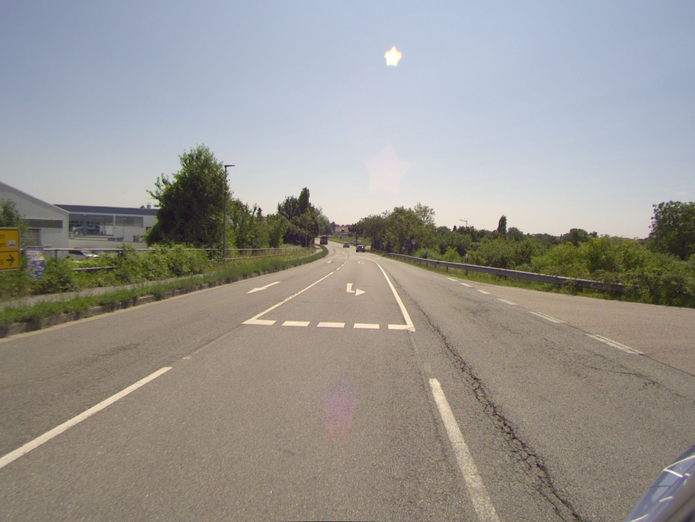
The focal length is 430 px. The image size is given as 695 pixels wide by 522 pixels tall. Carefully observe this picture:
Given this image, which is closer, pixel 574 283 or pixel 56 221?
pixel 574 283

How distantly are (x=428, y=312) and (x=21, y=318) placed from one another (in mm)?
8159

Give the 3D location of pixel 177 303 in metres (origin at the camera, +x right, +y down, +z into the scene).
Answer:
(-4.34, 1.05, 10.84)

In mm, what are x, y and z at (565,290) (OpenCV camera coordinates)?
(8309, 1068, 16859)

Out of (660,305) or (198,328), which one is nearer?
(198,328)

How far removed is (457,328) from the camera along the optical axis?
8.26m

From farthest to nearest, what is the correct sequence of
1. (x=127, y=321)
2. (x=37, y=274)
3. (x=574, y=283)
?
(x=574, y=283) → (x=37, y=274) → (x=127, y=321)

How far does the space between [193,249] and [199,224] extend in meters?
4.30

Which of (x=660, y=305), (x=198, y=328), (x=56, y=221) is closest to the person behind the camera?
(x=198, y=328)

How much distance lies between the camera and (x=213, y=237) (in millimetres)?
25305

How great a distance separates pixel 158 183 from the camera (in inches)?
982

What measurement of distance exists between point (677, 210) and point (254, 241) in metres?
69.3

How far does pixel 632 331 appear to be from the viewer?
27.8 feet

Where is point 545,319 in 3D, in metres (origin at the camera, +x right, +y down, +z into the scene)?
(4.32, 1.23, 9.63)

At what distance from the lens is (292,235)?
257 ft

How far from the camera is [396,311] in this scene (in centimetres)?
1022

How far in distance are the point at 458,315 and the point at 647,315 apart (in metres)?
4.85

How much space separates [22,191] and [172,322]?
53.9m

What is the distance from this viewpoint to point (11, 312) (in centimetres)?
734

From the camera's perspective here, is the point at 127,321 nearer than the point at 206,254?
Yes

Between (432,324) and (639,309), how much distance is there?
7.02m

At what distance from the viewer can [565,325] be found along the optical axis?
8.92 metres

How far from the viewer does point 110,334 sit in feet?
22.9
